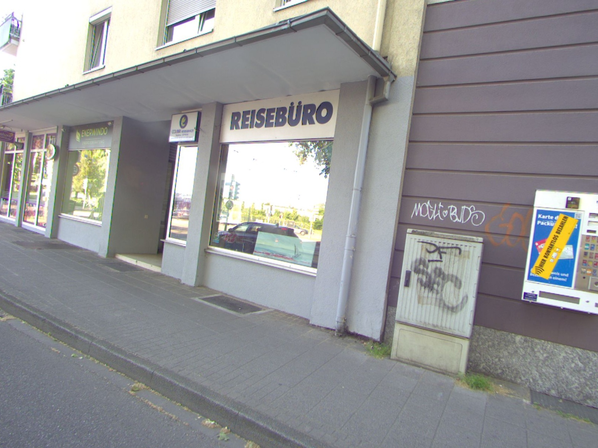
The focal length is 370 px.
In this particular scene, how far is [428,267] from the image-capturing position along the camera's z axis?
3793 mm

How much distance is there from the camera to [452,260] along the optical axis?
3679 millimetres

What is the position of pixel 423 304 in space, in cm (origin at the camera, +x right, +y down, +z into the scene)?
(130, 80, 377)

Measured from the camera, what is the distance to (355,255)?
454 cm

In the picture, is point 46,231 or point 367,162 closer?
point 367,162

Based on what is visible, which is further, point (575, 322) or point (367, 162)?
point (367, 162)

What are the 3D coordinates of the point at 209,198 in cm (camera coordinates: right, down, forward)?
(-156, -43, 656)

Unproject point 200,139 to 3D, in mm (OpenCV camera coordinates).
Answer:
(-1764, -1465, 6752)

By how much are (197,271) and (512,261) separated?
16.1 feet

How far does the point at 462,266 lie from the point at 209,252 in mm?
4298

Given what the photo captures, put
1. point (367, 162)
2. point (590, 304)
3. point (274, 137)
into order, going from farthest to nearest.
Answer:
point (274, 137), point (367, 162), point (590, 304)

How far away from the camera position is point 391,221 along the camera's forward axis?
14.0 ft

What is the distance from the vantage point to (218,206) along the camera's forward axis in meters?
6.69

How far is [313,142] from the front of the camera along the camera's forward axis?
5.37 meters

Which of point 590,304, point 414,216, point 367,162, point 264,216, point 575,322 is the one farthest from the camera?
point 264,216

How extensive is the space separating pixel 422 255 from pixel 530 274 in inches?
39.5

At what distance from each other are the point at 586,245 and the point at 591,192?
0.55 m

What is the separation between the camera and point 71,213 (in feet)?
36.9

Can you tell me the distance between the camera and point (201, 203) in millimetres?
6589

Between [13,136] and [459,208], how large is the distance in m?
14.4

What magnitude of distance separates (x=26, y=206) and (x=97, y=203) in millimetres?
3935

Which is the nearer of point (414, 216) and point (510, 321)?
point (510, 321)

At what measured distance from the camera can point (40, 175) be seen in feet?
39.6
